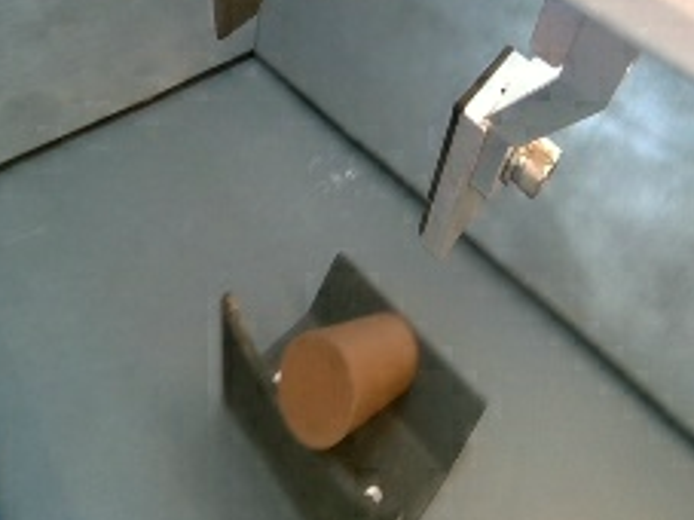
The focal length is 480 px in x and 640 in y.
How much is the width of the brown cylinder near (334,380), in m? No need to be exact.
Maybe 0.05 m.
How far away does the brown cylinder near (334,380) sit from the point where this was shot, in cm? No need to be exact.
Close to 22 cm.
